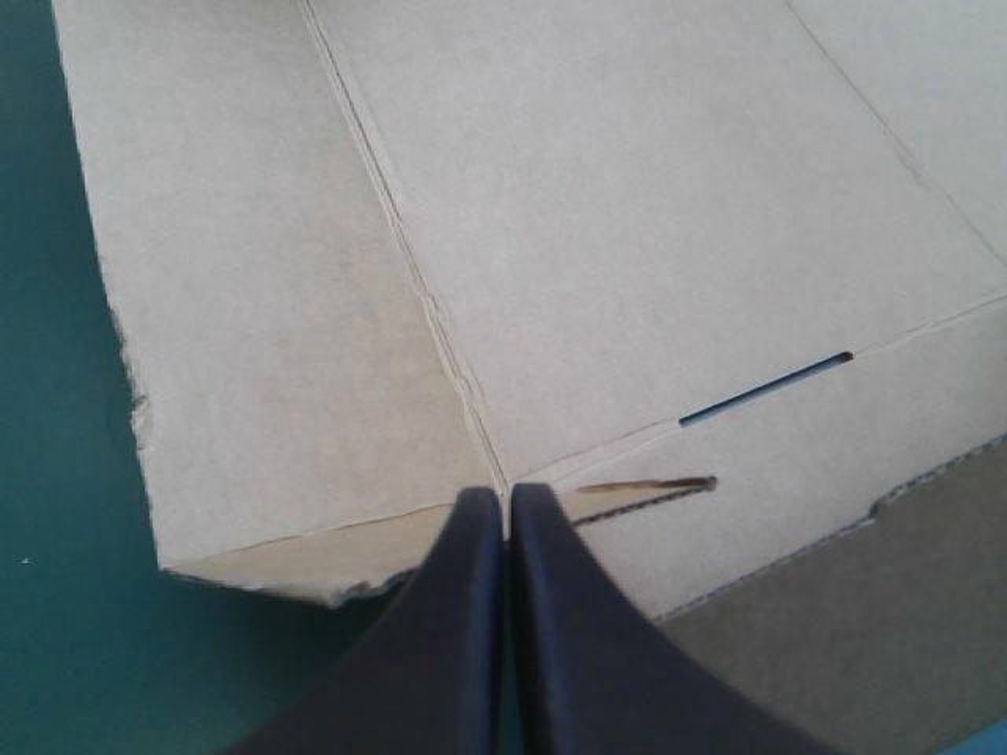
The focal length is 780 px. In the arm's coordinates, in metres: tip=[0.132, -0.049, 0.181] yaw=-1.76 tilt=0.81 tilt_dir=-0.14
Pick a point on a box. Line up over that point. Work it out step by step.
Box: at (634, 252)
Where the gripper would land: (528, 623)
Error right in the image ≈ 0.044 m
Error up in the image ≈ 0.125 m
Image right, in the arm's axes = (cos(yaw), sin(yaw)) = (cos(-1.76), sin(-1.76)) = (-0.188, -0.982)
Image up, in the arm's axes = (-sin(yaw), cos(yaw)) = (0.982, -0.188)
Move = error right × image right + error up × image up = 0.044 × (-0.188, -0.982) + 0.125 × (0.982, -0.188) = (0.114, -0.067) m
Goal = tip + move = (0.132, -0.049) + (0.114, -0.067) = (0.246, -0.116) m
Distance to move = √(0.114² + (-0.067)²) = 0.132 m
Lined up already (within 0.02 m)? 0.132 ≥ 0.02, so no
